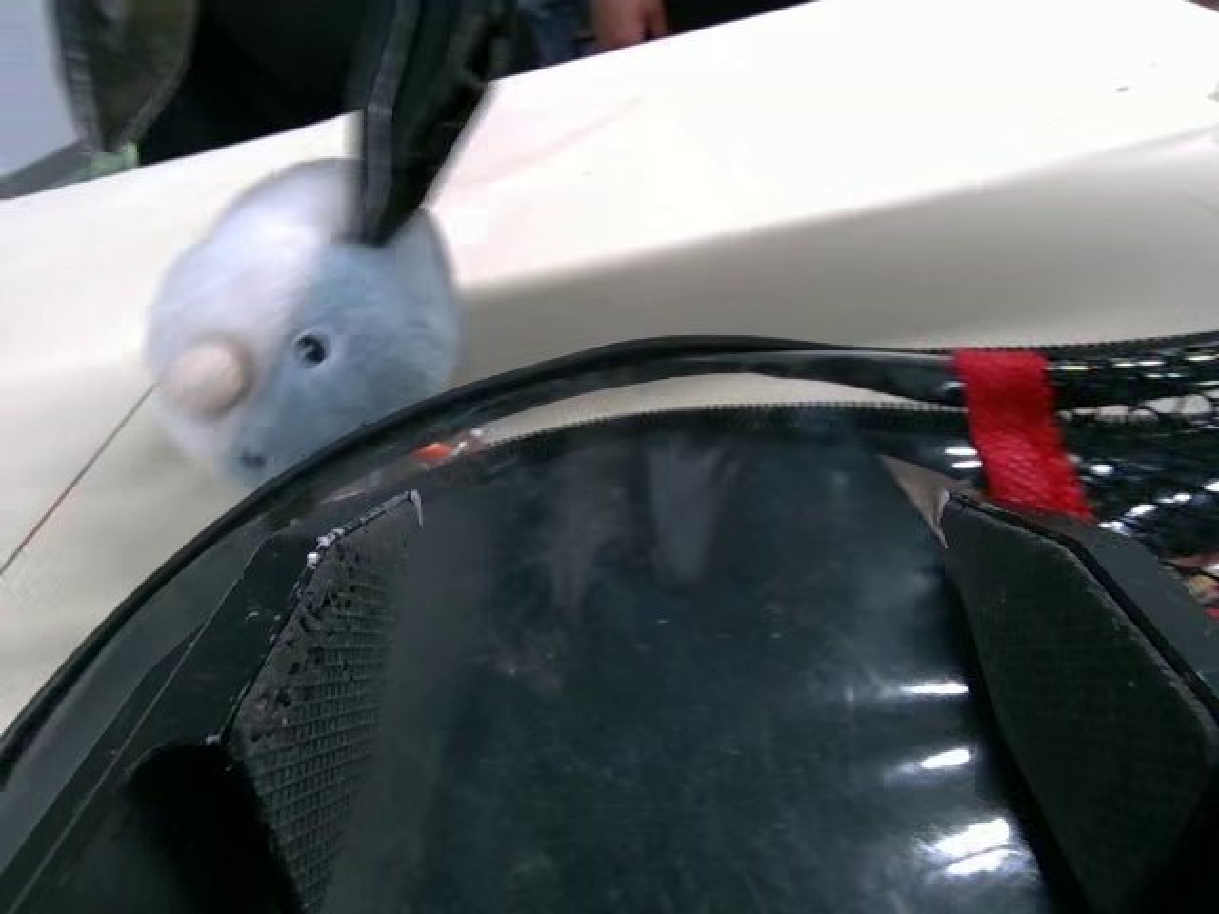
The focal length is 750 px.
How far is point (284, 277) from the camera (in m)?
0.150
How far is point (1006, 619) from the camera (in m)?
0.080
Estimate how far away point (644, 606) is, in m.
0.114
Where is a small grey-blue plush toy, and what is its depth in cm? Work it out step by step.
Position in the image: (307, 322)
Edges: (283, 174), (459, 319)
Size in pixels = √((459 - 283)² + (319 - 174)²) = 228 px
Real size ≈ 4.7 cm
Depth = focal length × real size / size in pixels = 750 × 4.7 / 228 = 15.5 cm
